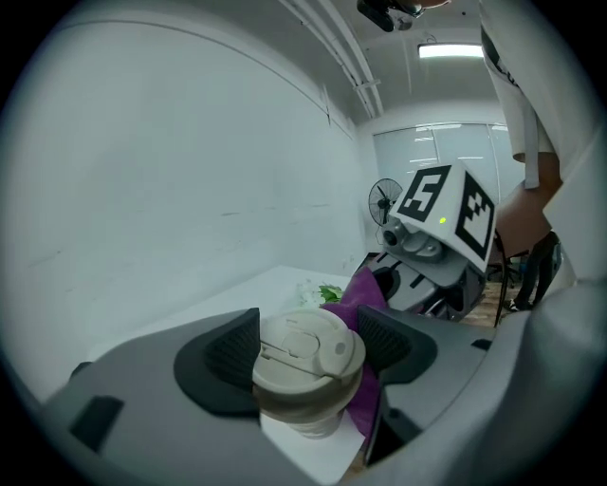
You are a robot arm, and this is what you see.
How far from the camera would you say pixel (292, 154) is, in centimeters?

It's roughly 91.2 centimeters from the lens.

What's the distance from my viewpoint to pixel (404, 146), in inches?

Approximately 81.4 inches.

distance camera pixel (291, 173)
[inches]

Pixel (291, 173) sits about 35.9 inches away.

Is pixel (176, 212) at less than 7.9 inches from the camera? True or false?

false

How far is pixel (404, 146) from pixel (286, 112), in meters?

It comes to 2.481 meters.

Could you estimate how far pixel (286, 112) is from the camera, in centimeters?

It's 84.2 centimeters away.

